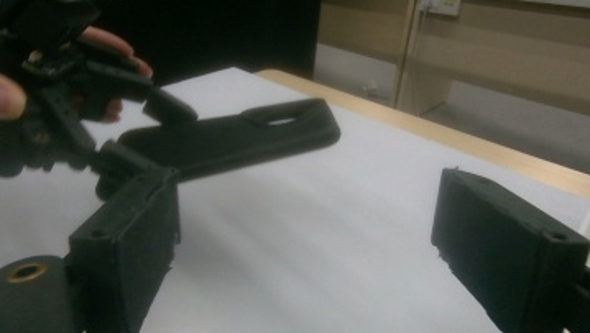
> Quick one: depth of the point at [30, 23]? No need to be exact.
Maybe 183 millimeters.
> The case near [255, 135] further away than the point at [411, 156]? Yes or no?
No.
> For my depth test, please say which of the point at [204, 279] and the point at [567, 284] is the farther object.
That's the point at [204, 279].
